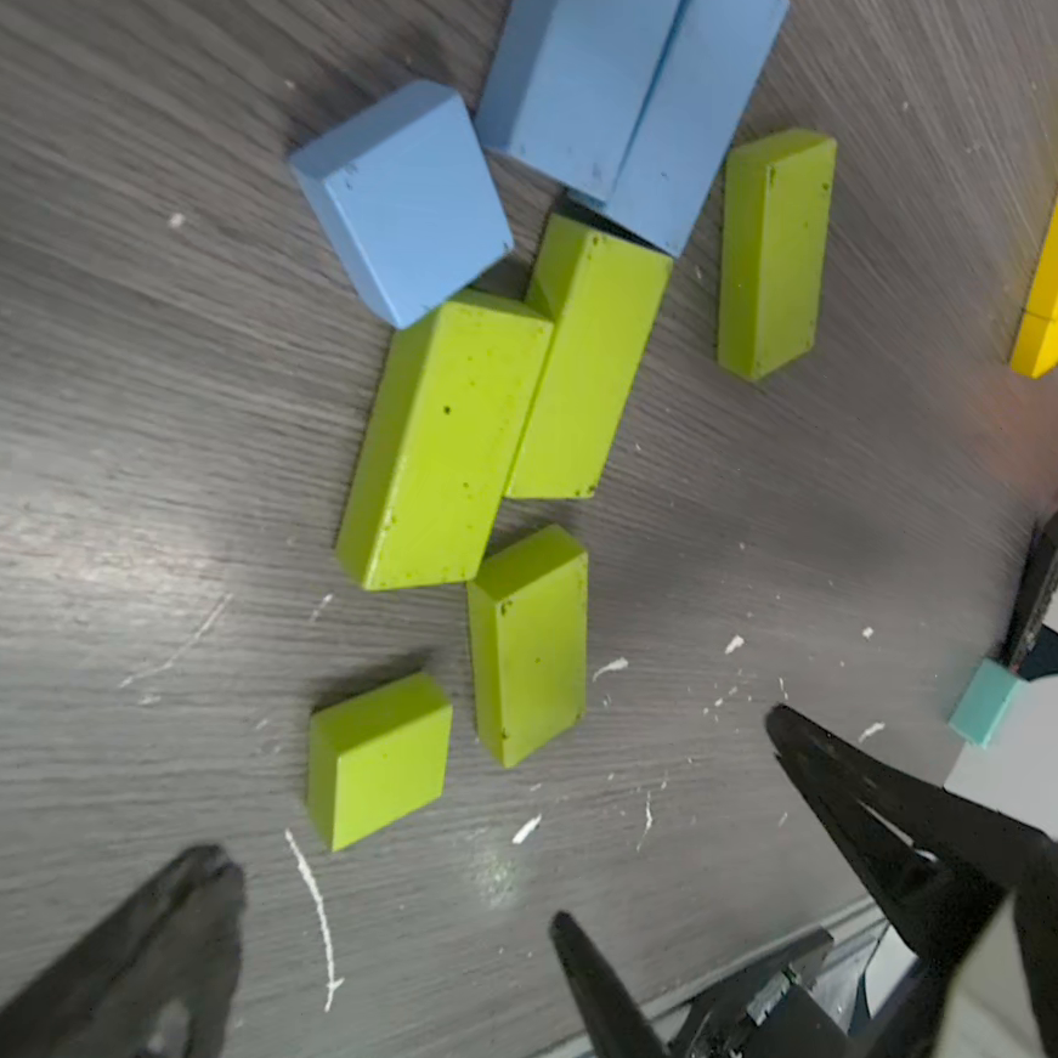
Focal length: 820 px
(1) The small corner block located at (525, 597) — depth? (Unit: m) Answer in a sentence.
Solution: From the viewpoint of this photo, the small corner block located at (525, 597) is 0.205 metres away.
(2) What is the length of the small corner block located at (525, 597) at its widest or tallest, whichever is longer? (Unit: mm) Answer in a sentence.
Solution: The span of the small corner block located at (525, 597) along its longest direction is 62 millimetres.
